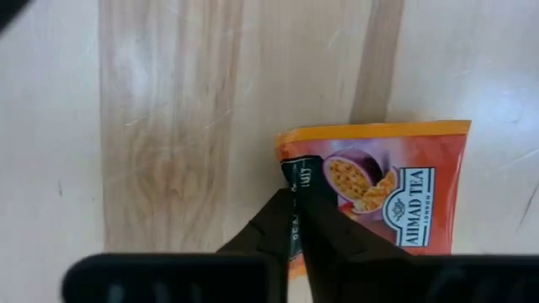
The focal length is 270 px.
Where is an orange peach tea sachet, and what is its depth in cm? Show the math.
Pixel: (381, 168)
Opposite edges: (290, 187), (456, 187)
Span in pixels = 456 - 290 = 166 px
Actual span ≈ 6.1 cm
Depth = focal length × actual span / span in pixels = 270 × 6.1 / 166 = 9.9 cm
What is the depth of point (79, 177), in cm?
9.7
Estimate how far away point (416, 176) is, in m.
0.096
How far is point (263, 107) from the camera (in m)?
0.096
